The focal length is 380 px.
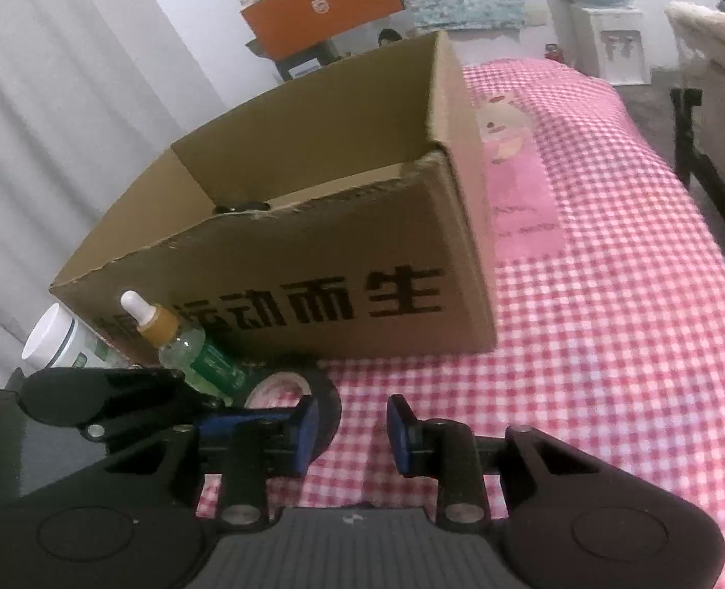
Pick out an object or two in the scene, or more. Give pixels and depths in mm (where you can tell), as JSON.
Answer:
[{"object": "white-lidded jar", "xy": [62, 337], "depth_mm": 194}, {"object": "pink paper strip", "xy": [515, 189], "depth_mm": 241}, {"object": "green dropper bottle", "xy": [187, 348], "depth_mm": 185}, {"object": "box", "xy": [305, 250], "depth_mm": 138}, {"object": "roll", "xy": [300, 394]}]

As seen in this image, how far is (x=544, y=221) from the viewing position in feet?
0.696

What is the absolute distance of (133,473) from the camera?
64 mm

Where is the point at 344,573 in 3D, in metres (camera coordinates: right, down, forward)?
(-0.002, 0.036, 0.040)

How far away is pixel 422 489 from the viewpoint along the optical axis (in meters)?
0.143

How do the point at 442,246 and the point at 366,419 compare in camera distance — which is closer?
the point at 442,246

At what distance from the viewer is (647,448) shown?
11.2cm

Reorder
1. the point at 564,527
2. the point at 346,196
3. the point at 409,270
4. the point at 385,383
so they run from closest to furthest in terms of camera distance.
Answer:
the point at 564,527, the point at 346,196, the point at 409,270, the point at 385,383

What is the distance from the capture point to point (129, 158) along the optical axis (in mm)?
1097

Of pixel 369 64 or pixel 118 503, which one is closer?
pixel 118 503

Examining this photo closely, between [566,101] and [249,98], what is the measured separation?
1.383 m

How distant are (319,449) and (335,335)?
0.056 m

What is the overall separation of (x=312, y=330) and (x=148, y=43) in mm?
1460

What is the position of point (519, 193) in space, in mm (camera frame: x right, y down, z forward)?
(105, -68, 236)

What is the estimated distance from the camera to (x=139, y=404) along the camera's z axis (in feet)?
0.495

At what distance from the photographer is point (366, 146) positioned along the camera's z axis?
0.317 metres

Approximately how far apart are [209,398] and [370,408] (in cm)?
7.9

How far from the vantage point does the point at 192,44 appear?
106.6cm
